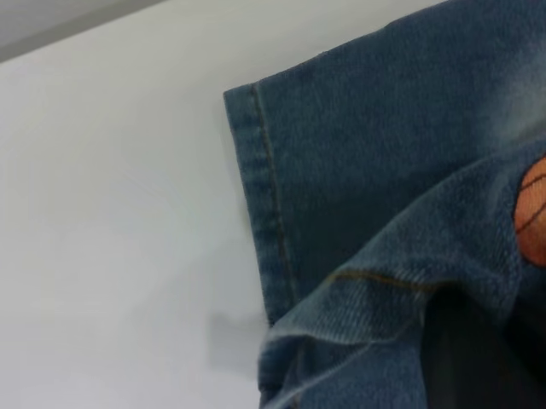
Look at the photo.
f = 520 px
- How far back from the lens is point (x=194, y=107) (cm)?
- Somewhere near 27.8 centimetres.
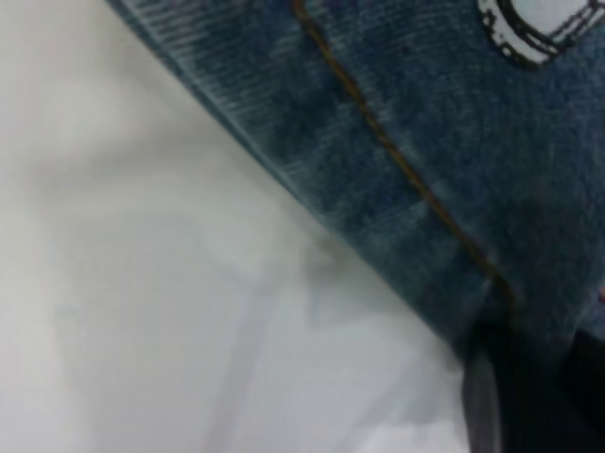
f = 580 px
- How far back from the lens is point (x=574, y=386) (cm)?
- Somewhere near 10.1 centimetres.
